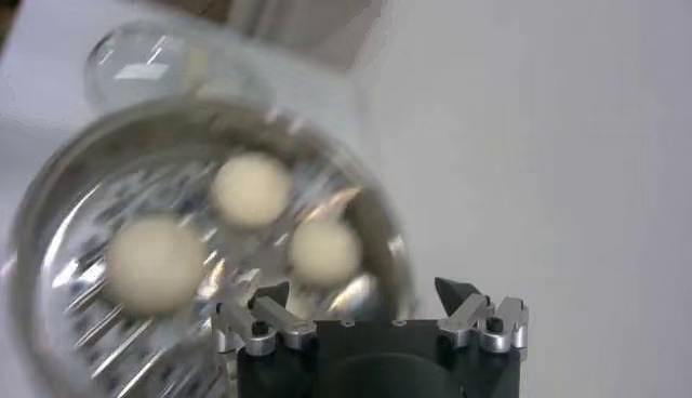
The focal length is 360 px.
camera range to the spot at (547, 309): 45 cm
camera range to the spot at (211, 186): 36 cm
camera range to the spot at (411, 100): 69 cm
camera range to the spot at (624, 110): 40 cm
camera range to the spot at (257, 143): 39 cm
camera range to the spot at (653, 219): 37 cm
